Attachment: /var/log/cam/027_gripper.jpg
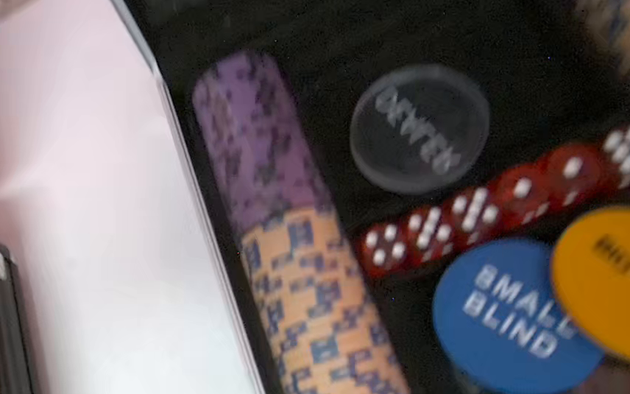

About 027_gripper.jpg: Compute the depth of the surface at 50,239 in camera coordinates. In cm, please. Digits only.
24.2
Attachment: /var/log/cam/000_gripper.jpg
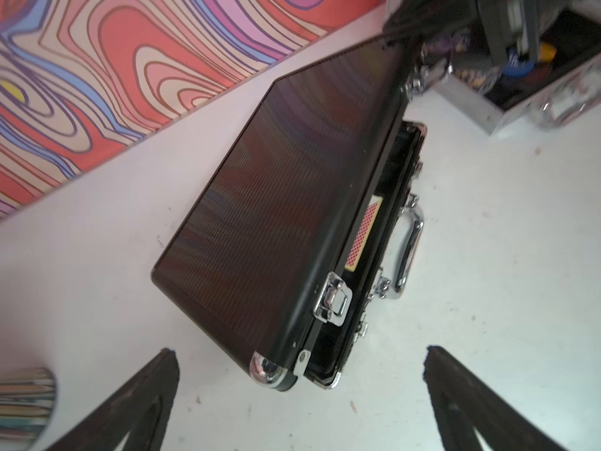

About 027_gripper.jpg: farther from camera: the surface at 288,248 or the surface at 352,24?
surface at 352,24
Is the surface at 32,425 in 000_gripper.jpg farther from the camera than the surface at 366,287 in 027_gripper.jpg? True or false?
True.
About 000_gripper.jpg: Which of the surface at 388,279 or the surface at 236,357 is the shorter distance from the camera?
surface at 236,357
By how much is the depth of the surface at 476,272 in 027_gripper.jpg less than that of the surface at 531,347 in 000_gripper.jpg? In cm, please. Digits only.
3.7
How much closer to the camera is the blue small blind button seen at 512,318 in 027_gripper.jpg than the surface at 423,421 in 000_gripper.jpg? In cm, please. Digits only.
3.5
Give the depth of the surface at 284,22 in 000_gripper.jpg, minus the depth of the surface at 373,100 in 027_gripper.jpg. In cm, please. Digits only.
21.4
